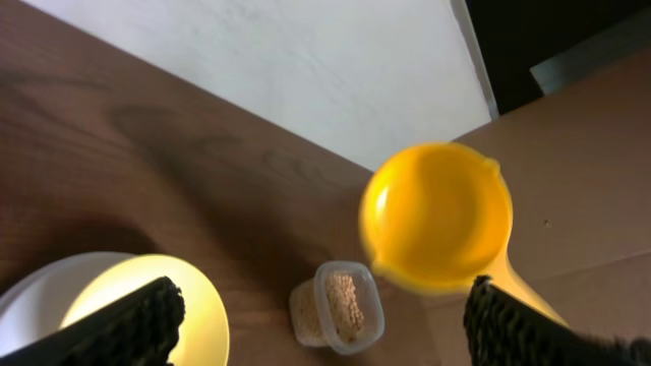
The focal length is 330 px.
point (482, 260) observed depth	14.8 centimetres
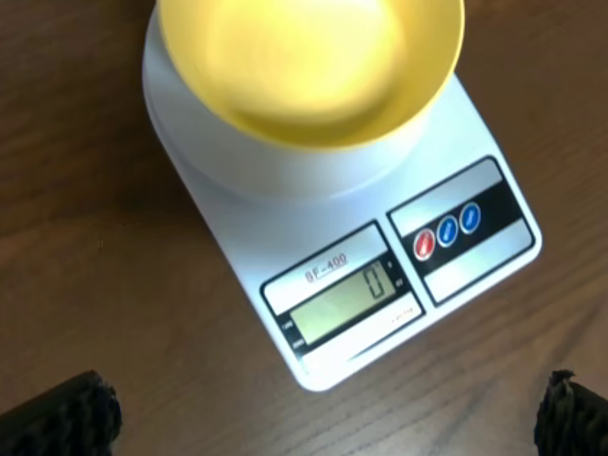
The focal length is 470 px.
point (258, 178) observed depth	21.8 centimetres
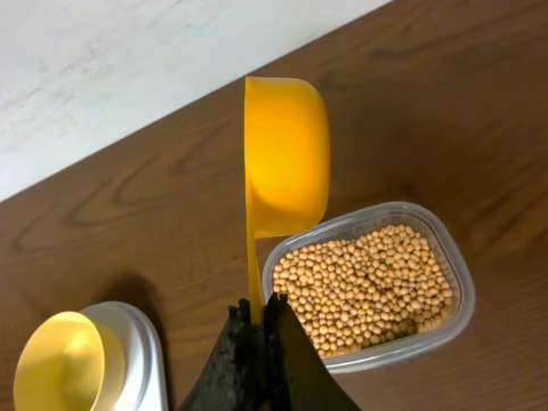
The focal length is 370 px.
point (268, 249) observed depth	42.1 centimetres
